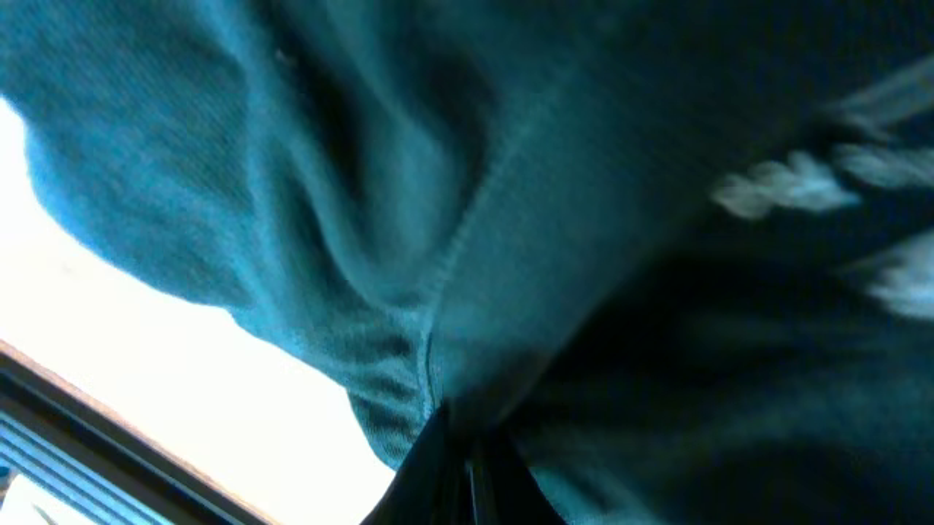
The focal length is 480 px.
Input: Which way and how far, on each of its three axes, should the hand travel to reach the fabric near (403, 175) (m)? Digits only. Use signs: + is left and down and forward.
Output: (0.012, -0.047, 0.022)
